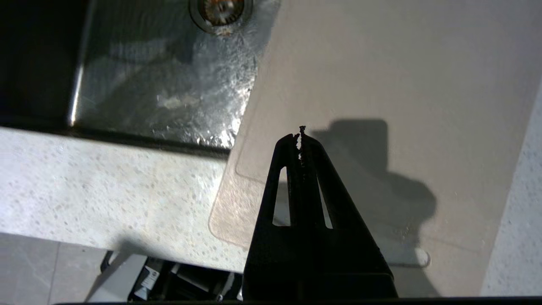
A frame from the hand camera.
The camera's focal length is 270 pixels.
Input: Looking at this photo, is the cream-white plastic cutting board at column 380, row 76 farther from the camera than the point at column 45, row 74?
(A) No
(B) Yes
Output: (A) No
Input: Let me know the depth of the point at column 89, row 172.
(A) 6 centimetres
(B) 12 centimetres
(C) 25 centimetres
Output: (C) 25 centimetres
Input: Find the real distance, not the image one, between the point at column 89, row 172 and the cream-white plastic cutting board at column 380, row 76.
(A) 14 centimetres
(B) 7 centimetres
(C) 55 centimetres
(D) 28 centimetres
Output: (D) 28 centimetres
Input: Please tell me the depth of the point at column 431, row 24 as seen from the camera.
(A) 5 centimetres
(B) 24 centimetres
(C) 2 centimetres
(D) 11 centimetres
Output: (B) 24 centimetres
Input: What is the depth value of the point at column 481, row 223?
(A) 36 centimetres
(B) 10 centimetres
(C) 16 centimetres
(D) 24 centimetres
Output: (D) 24 centimetres
